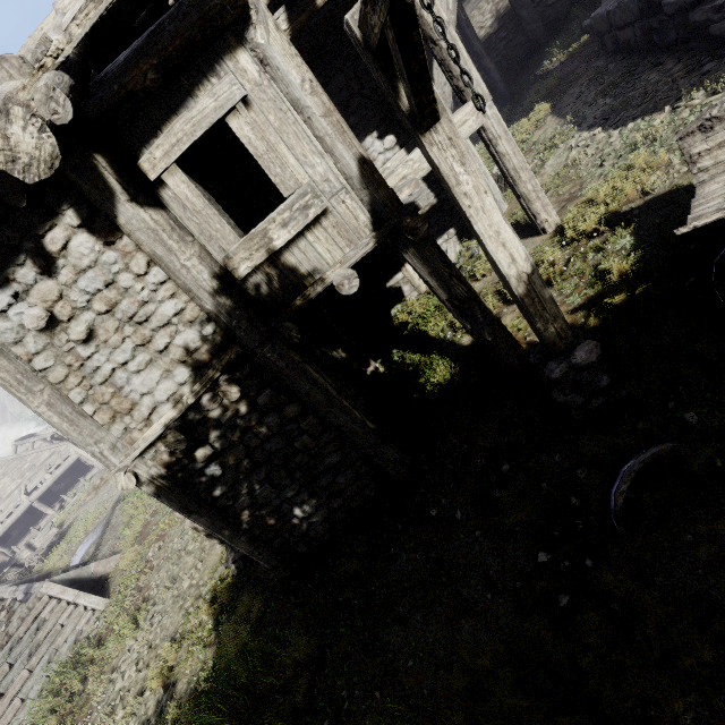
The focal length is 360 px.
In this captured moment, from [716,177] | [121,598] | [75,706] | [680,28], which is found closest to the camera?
[716,177]

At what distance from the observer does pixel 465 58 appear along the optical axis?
5.80 m

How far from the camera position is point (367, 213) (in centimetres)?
430

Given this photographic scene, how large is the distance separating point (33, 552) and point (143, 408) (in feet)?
81.1

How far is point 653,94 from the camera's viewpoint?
7234 millimetres

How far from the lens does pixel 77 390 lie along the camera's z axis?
463 cm

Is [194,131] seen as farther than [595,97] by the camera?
No

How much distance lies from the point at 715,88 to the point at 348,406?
8037 millimetres

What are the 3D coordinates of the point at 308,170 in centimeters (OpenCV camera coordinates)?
(-60, -214, 405)

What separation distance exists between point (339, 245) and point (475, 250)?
528cm

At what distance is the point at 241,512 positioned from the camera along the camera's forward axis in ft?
18.4

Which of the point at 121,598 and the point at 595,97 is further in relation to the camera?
the point at 121,598

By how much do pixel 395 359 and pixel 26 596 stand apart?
1540 cm

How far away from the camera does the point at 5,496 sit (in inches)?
1112

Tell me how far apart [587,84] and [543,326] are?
10.0m

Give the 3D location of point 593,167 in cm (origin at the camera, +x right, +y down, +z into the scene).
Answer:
(463, -392, 727)

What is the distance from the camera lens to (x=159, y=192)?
4012 mm

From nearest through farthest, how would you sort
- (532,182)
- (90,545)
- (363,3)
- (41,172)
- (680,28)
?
1. (363,3)
2. (41,172)
3. (532,182)
4. (680,28)
5. (90,545)

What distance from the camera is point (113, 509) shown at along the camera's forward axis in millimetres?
19234

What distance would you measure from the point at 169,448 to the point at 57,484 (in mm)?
34821

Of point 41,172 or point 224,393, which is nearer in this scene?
point 41,172

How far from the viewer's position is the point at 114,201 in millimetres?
3732

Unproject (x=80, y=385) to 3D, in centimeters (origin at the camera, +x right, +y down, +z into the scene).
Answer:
(-358, 30, 461)
